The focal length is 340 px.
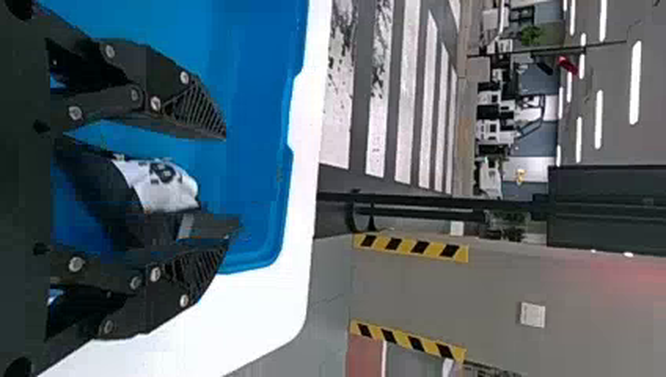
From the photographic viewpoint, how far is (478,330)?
6.868 feet

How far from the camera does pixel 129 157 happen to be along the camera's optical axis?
0.248 metres

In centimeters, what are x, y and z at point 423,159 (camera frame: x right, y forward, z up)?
(108.0, 434.0, 35.0)

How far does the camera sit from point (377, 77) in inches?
110.85

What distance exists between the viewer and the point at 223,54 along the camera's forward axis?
365 mm

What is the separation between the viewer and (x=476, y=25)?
6779mm

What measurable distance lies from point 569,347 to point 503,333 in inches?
13.04

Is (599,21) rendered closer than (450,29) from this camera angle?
No

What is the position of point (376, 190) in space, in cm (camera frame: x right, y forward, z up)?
(32.2, 291.2, -3.3)

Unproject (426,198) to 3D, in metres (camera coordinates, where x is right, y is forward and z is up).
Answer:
(0.400, 1.550, -0.053)

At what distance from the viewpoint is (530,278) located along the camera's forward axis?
1981 mm

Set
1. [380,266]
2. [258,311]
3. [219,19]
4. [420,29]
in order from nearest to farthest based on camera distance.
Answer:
[219,19] < [258,311] < [380,266] < [420,29]

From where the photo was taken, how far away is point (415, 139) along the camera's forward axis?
393.8 cm

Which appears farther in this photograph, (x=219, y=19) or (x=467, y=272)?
(x=467, y=272)

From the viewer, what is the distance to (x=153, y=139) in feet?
0.968

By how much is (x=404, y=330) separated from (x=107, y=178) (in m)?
2.374

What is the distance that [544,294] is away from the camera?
1.944m

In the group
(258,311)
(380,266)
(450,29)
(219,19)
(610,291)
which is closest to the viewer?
(219,19)

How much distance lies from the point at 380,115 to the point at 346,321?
1684mm

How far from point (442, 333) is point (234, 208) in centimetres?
220.4

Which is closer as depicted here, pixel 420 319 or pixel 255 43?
pixel 255 43

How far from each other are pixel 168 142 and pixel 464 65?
7075mm

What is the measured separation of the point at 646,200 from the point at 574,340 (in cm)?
103.8
